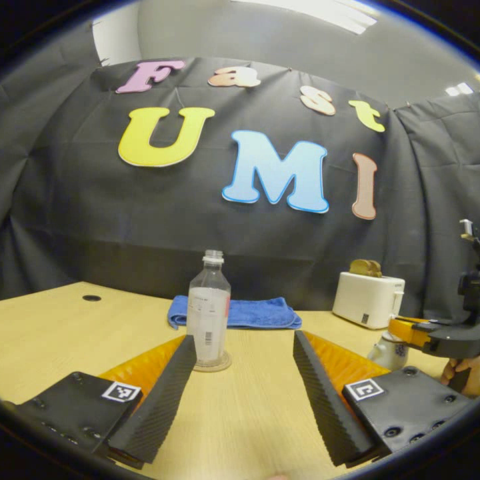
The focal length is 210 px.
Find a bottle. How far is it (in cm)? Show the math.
Pixel: (208, 319)
Endpoints: (187, 311), (228, 311)
Apparent size = 228 − 187 = 41 px
Actual size ≈ 6.1 cm
Depth = focal length × actual size / apparent size = 210 × 6.1 / 41 = 31.2 cm
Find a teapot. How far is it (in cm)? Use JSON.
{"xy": [387, 349], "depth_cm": 25.0}
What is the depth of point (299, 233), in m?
0.693
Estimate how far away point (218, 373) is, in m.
0.284
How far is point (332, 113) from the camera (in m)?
0.749
